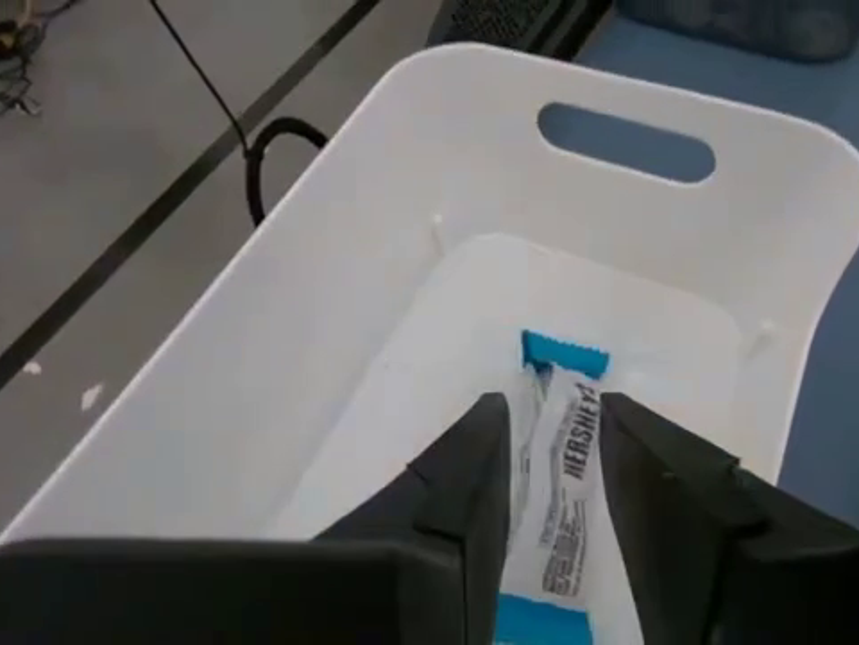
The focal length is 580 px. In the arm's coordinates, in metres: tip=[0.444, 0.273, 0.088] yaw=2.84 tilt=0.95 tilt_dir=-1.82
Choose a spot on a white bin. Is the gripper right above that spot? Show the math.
White bin: pixel (786, 269)
Where the gripper would land: (558, 516)
Gap right in the picture ≈ 0.069 m
Gap up in the picture ≈ 0.062 m
Picture right, in the arm's axes = (cos(yaw), sin(yaw)) = (cos(2.84), sin(2.84)) = (-0.955, 0.297)
Picture up, in the arm's axes = (-sin(yaw), cos(yaw)) = (-0.297, -0.955)
Move = gap right × picture right + gap up × picture up = 0.069 × (-0.955, 0.297) + 0.062 × (-0.297, -0.955) = (-0.084, -0.039) m
Target = tip + move = (0.444, 0.273) + (-0.084, -0.039) = (0.360, 0.234) m
Distance to move = √((-0.084)² + (-0.039)²) = 0.093 m
Lined up (within 0.02 m)? 0.093 ≥ 0.02, so no
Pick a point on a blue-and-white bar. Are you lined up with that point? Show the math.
Blue-and-white bar: pixel (557, 470)
Where the gripper would land: (558, 516)
Gap right in the picture ≈ 0.000 m
Gap up in the picture ≈ 0.013 m
Picture right, in the arm's axes = (cos(yaw), sin(yaw)) = (cos(2.84), sin(2.84)) = (-0.955, 0.297)
Picture up, in the arm's axes = (-sin(yaw), cos(yaw)) = (-0.297, -0.955)
Move = gap right × picture right + gap up × picture up = 0.000 × (-0.955, 0.297) + 0.013 × (-0.297, -0.955) = (-0.004, -0.012) m
Target = tip + move = (0.444, 0.273) + (-0.004, -0.012) = (0.440, 0.261) m
Distance to move = √((-0.004)² + (-0.012)²) = 0.013 m
Lined up (within 0.02 m)? 0.013 < 0.02, so yes
